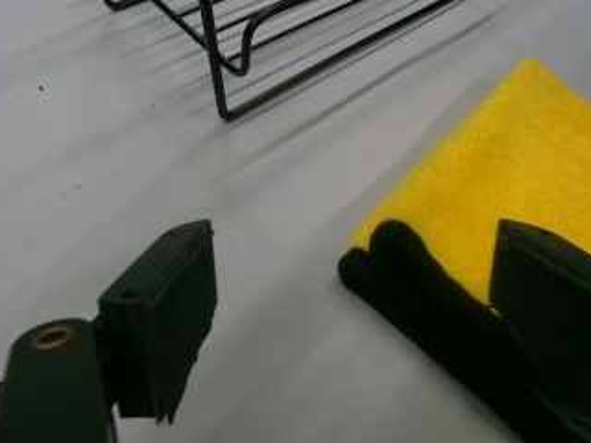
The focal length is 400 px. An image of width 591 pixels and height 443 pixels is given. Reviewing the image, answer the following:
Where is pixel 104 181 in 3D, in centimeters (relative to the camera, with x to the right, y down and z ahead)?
(-8.0, -1.7, 17.0)

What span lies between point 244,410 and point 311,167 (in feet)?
0.34

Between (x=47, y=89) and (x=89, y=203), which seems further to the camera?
(x=47, y=89)

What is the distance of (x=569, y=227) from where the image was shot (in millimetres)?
157

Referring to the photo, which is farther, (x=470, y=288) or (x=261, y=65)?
(x=261, y=65)

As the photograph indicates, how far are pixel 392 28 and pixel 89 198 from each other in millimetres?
191

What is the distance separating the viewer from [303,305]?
14.8 centimetres

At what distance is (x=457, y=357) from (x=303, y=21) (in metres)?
0.20

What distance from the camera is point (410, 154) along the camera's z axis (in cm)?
18.8

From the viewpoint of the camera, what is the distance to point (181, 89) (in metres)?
0.20

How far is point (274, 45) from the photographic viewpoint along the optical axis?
0.22 meters

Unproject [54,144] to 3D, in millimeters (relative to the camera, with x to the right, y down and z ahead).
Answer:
(-105, -34, 178)

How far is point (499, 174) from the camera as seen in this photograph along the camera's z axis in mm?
166

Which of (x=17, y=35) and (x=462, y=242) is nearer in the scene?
(x=462, y=242)

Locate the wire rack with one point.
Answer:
(233, 56)

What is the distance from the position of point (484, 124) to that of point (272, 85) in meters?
0.10

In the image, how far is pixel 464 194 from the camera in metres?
0.16

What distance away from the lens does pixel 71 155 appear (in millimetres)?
176
